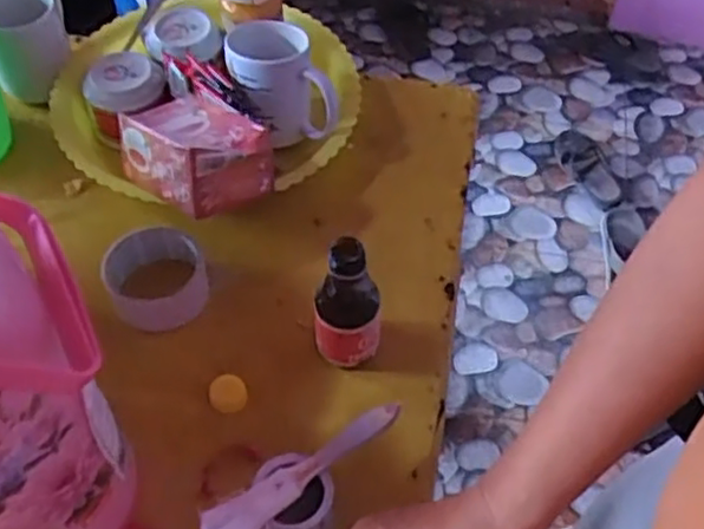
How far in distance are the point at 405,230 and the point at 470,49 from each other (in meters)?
1.423

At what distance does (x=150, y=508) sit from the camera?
1.943ft

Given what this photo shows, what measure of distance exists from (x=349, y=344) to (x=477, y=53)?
1571mm

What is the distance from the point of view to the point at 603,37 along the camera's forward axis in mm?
2014

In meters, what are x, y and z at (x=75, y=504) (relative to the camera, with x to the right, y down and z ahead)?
(-0.177, 0.154, 0.504)

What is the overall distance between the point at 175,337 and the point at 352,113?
29.0cm

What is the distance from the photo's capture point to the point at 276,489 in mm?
536

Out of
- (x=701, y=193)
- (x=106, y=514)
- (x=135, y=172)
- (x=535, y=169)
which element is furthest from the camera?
(x=535, y=169)

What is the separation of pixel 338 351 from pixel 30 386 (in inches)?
11.92

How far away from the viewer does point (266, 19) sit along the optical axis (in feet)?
2.589

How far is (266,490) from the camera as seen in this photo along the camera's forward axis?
0.537m

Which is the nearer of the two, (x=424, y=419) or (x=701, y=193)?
(x=701, y=193)

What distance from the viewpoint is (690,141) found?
72.91 inches

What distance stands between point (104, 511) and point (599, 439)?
0.346 meters

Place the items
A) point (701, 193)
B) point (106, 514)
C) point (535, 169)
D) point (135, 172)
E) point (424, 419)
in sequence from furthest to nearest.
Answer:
point (535, 169), point (135, 172), point (424, 419), point (106, 514), point (701, 193)

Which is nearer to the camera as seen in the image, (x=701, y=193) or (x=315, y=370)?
(x=701, y=193)

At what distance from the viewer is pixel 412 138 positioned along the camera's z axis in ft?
2.728

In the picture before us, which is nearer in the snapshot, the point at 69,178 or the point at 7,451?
the point at 7,451

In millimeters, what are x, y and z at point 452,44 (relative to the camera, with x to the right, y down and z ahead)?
(264, -572, 2063)

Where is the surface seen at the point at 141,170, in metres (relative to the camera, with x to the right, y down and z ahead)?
(-0.189, -0.084, 0.717)

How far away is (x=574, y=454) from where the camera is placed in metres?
0.416

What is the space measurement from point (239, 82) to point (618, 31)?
1.565m

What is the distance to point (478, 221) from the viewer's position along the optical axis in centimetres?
171.3
